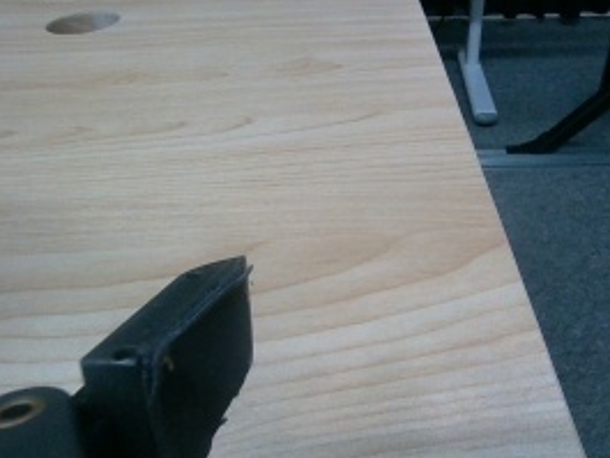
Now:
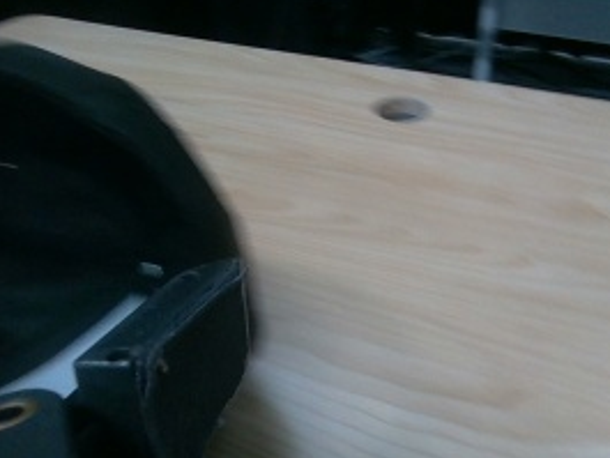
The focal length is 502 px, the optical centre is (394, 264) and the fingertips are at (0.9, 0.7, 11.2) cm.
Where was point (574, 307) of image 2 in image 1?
[311, 147]
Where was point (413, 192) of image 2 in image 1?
[98, 91]
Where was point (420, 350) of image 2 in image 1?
[113, 242]
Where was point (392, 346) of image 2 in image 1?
[71, 248]
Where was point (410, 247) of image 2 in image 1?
[94, 142]
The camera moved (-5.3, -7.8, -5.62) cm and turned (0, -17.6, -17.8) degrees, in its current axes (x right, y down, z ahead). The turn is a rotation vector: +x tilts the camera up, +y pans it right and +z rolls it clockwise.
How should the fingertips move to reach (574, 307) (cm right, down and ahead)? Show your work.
Same point in image 1: (311, 147)
Lens distortion: small
With the camera's turn undone = (311, 147) rotated by (0, 17.6, 17.8) degrees = (504, 150)
Shift in y = 150 - 307 = -157 px
Pixels from centre = 150 - 264 = -114 px
Depth = (focal length * move down - pixels from centre * move ahead) / shift = (502 * (-7.8) - (-114) * (-5.62)) / (-157) = (-3915.6 - 640.68) / (-157) = -4556.28 / (-157) = 29.0 cm
Right of the camera = (x - centre x) * depth / focal length = (574 - 394) * 29.0 / 502 = 10.4 cm
Down from the camera = (y - centre y) * depth / focal length = (307 - 264) * 29.0 / 502 = 2.5 cm
From the fingertips = (right, down, depth) - fingertips = (10.4, 2.5, 29.0) - (0.9, 0.7, 11.2) = (9.5, 1.8, 17.8) cm
If I closed now, would that point be between the fingertips? no
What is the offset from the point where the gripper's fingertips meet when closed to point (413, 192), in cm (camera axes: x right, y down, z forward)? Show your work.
Same point in image 1: (98, 91)
Lens distortion: small
With the camera's turn undone = (98, 91) rotated by (0, 17.6, 17.8) degrees = (334, 57)
Shift in y = 57 - 192 = -135 px
Pixels from centre = 57 - 264 = -207 px
Depth = (focal length * move down - pixels from centre * move ahead) / shift = (502 * (-7.8) - (-207) * (-5.62)) / (-135) = (-3915.6 - 1163.34) / (-135) = -5078.94 / (-135) = 37.6 cm
Right of the camera = (x - centre x) * depth / focal length = (413 - 394) * 37.6 / 502 = 1.4 cm
Down from the camera = (y - centre y) * depth / focal length = (192 - 264) * 37.6 / 502 = -5.4 cm
From the fingertips = (right, down, depth) - fingertips = (1.4, -5.4, 37.6) - (0.9, 0.7, 11.2) = (0.5, -6.1, 26.4) cm
If I closed now, would that point be between the fingertips? no
